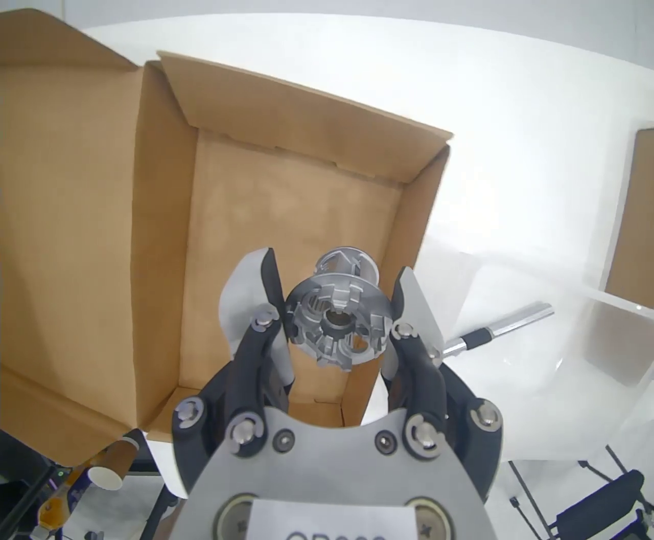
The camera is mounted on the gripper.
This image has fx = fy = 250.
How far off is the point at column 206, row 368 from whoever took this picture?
30.1 centimeters.

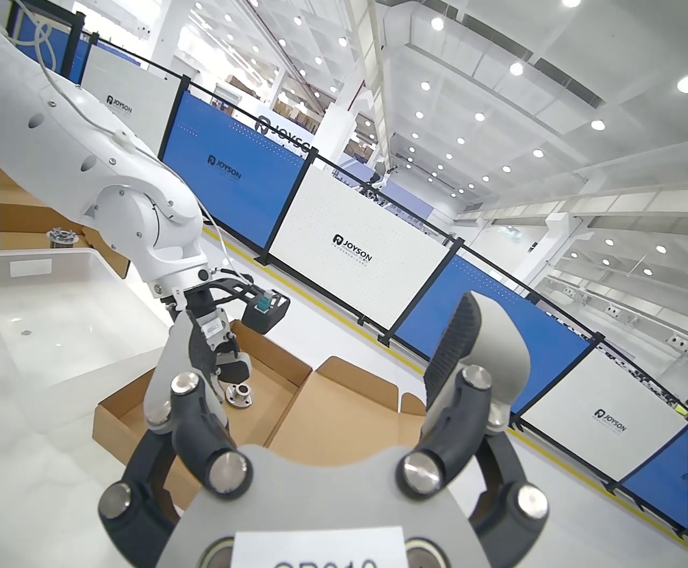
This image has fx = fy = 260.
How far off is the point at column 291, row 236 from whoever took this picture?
152.3 centimeters.

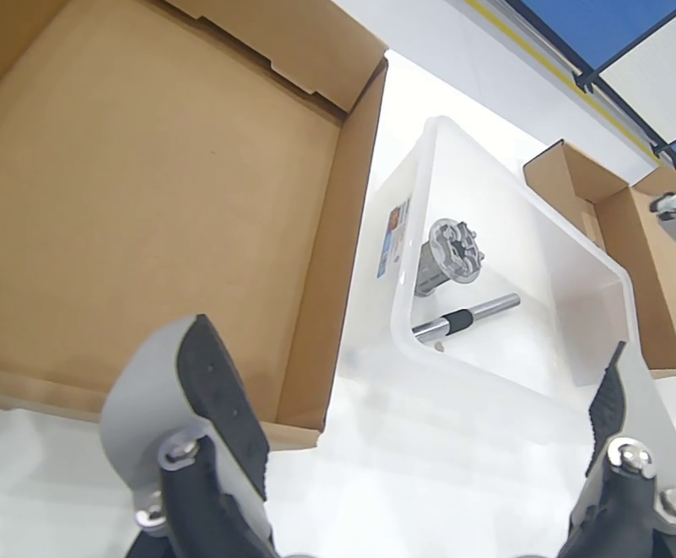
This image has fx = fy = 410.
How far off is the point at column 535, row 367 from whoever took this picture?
42.9 centimeters.

